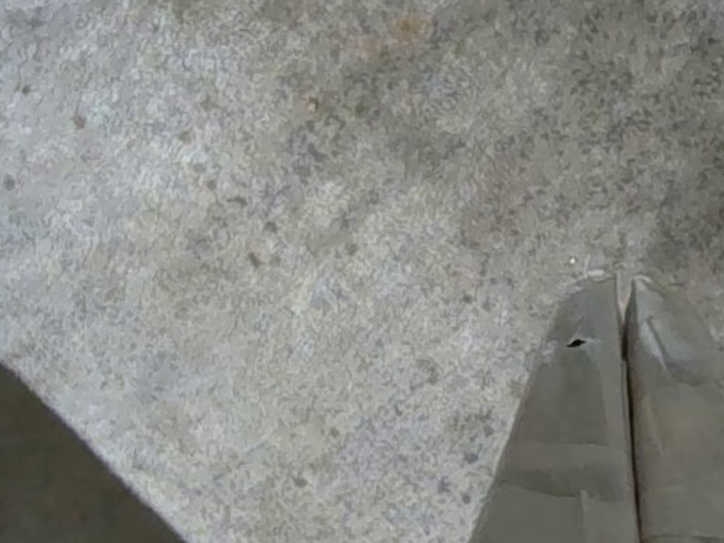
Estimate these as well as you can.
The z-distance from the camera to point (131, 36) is 19.2 in.
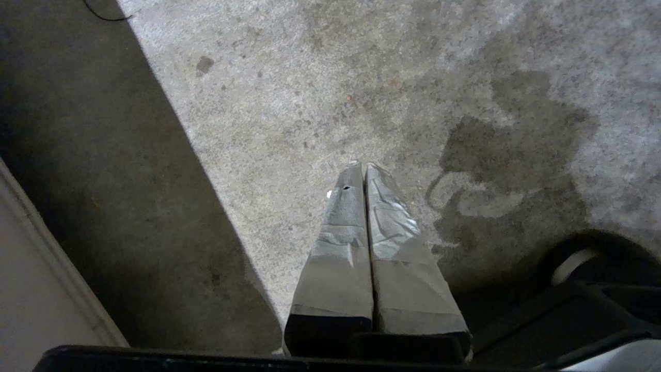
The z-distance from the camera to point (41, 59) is 18.4 in.
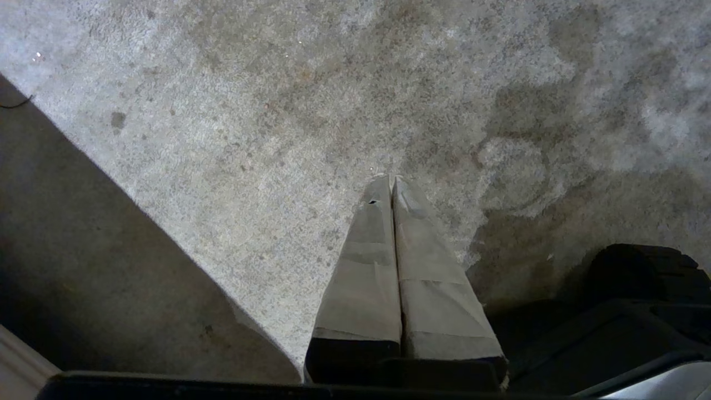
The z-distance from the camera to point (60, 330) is 22.8 in.
